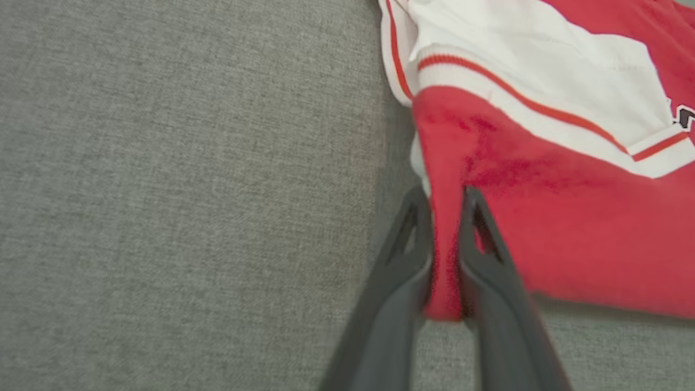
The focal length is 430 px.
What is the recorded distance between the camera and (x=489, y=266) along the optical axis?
75 mm

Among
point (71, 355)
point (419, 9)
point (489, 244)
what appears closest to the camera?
point (489, 244)

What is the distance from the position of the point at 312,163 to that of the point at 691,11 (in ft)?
0.91

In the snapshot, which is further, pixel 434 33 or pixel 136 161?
pixel 434 33

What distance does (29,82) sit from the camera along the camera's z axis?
15.2 centimetres

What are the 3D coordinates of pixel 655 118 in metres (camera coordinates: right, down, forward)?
(0.145, -0.036, 0.178)

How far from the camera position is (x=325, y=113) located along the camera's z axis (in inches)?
6.61

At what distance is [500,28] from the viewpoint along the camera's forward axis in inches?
7.38

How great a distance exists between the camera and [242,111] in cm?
16.2

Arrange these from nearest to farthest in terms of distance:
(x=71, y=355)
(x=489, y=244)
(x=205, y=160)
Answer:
(x=489, y=244), (x=71, y=355), (x=205, y=160)

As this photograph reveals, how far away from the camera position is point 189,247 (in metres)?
0.14

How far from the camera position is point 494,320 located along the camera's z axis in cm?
6.8

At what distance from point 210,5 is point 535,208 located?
0.14 metres

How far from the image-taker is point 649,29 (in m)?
0.22

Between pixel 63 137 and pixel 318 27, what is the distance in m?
0.10

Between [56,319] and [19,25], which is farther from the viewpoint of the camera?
[19,25]

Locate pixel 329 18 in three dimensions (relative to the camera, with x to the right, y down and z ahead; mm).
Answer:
(-7, -76, 183)

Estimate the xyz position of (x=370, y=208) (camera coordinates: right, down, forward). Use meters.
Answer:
(0.009, 0.005, 0.159)

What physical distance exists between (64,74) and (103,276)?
2.69 inches

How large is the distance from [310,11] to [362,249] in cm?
10.3

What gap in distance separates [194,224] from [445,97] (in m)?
0.09

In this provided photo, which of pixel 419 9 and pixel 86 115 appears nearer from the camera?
pixel 86 115

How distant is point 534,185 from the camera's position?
13.3 centimetres
